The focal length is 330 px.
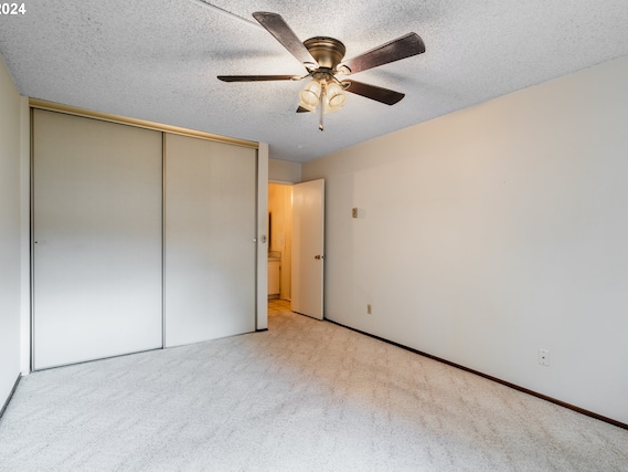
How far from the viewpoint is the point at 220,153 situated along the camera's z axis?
3.97 meters

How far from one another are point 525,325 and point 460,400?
2.59 ft

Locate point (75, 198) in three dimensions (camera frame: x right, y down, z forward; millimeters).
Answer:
(-2235, -353, 3218)

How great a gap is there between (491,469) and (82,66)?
3.61 m

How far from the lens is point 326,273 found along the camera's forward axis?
187 inches

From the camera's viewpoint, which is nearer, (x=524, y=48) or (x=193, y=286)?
(x=524, y=48)

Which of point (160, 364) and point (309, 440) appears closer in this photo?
point (309, 440)

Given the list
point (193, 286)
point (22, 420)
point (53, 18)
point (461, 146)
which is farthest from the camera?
point (193, 286)

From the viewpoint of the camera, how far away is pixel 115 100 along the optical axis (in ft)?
9.73

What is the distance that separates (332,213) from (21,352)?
3.50m

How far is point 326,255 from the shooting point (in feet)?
15.6

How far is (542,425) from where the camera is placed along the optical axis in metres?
2.08

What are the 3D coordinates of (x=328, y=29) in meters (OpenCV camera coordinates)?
(0.09, -1.18, 1.88)

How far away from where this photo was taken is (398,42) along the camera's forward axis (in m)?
1.52

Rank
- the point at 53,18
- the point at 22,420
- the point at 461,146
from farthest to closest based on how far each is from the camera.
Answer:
the point at 461,146 → the point at 22,420 → the point at 53,18

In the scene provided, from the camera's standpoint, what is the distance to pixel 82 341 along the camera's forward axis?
3245 mm

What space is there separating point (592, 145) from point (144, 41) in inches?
119

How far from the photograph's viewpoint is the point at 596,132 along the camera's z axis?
2171 millimetres

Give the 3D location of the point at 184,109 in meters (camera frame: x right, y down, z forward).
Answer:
(-1.20, -1.18, 3.15)

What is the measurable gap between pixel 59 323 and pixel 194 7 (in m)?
2.98

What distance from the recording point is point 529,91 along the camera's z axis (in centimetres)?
252

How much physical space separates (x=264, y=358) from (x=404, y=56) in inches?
112
